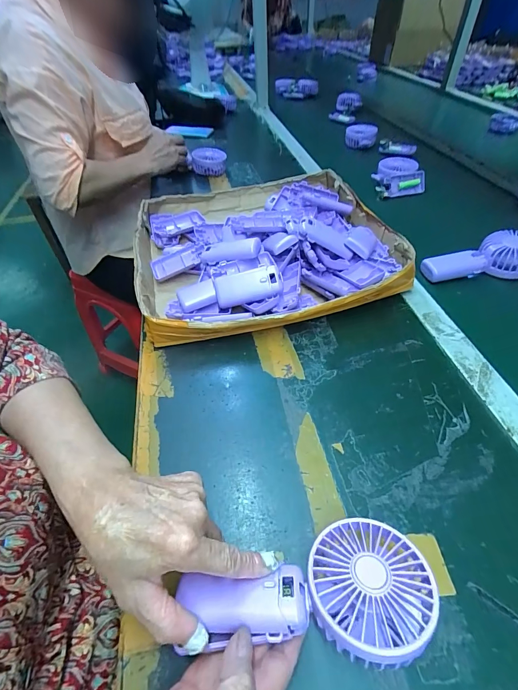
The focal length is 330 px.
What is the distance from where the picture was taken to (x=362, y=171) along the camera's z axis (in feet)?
3.65

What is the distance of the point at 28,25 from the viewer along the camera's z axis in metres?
0.58

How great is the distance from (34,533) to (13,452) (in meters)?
0.07

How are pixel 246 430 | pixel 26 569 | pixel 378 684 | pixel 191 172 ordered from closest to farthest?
pixel 26 569, pixel 378 684, pixel 246 430, pixel 191 172

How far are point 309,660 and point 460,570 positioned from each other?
0.473 feet

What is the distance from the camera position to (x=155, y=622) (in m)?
0.20

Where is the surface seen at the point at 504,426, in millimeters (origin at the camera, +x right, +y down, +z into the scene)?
(269, 90, 362)

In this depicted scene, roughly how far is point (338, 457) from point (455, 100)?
6.439ft

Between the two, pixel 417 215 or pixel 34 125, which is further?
pixel 417 215

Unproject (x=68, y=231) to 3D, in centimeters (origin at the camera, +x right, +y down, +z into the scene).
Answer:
(-50.5, -30.1, 87.7)

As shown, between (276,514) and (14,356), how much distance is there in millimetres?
283

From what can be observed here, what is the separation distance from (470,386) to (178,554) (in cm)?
37.0

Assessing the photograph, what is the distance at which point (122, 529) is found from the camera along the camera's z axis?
21.4 centimetres

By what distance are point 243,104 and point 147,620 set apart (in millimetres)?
1975

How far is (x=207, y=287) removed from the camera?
495 millimetres

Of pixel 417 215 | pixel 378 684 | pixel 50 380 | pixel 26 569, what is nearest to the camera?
pixel 26 569

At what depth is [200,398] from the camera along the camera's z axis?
399 mm

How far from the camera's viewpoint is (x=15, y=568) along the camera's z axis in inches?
8.07

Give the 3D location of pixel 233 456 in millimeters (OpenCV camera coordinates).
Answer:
(-27, 119, 350)

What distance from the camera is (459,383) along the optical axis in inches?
15.92

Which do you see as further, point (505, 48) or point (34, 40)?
point (505, 48)

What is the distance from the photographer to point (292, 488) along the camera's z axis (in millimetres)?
328
